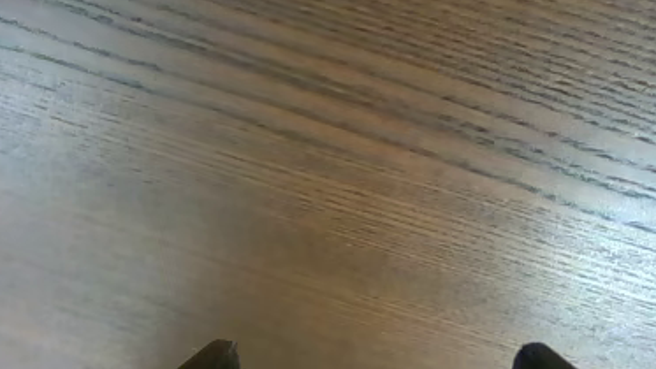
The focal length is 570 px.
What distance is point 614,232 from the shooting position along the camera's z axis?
17.1 centimetres

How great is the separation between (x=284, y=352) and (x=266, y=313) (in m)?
0.02

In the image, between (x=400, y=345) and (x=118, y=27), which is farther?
(x=400, y=345)

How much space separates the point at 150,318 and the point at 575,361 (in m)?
0.18

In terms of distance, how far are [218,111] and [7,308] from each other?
181 millimetres

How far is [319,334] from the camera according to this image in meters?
0.24

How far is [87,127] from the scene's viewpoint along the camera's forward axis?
0.678 feet

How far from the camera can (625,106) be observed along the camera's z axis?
0.482ft

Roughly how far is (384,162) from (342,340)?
0.300 feet

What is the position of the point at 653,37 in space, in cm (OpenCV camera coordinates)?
(8.2, -3.7, 13.5)

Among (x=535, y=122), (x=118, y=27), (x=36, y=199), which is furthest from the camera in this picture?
(x=36, y=199)

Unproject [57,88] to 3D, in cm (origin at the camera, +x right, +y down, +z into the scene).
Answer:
(-9.1, -3.3, 20.0)

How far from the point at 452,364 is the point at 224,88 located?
0.456 feet

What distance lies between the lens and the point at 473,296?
203 millimetres

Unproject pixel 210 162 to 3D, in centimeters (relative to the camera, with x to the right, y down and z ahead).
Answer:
(-4.0, -0.8, 20.0)

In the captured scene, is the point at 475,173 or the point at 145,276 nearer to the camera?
the point at 475,173

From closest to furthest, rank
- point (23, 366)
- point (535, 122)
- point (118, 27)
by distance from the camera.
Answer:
point (535, 122), point (118, 27), point (23, 366)

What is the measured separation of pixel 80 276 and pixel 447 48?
0.19m

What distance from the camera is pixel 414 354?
9.04 inches

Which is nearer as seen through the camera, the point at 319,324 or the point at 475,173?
the point at 475,173

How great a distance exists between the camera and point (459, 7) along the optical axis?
0.474 feet

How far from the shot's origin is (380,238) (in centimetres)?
19.8

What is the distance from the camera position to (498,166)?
16.9 cm
